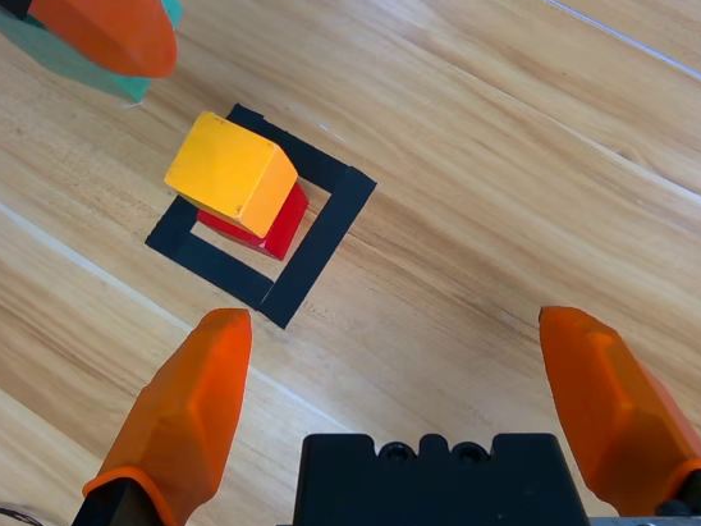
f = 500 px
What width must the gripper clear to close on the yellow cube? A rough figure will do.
around 51 millimeters
